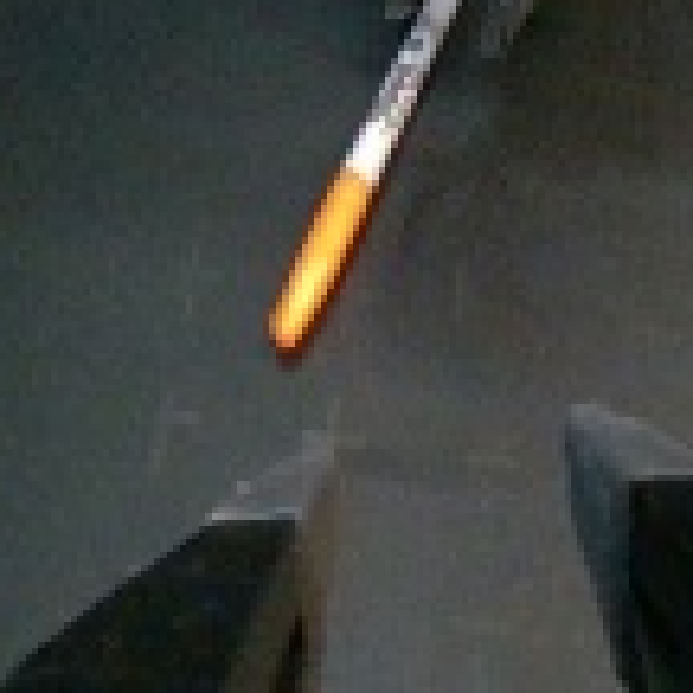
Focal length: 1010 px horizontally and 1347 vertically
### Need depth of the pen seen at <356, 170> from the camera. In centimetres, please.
34.3 cm

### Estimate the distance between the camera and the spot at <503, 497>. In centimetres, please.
29.9 cm

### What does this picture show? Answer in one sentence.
A white marker with an orange cap lies on a dark grey surface, with the two jaws of a gripper in the foreground.

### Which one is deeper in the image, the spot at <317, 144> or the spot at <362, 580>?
the spot at <317, 144>

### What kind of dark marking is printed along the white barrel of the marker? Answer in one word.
Lettering

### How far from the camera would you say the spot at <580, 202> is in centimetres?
34.0 cm

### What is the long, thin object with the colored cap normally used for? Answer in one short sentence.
It is normally used for writing or drawing.

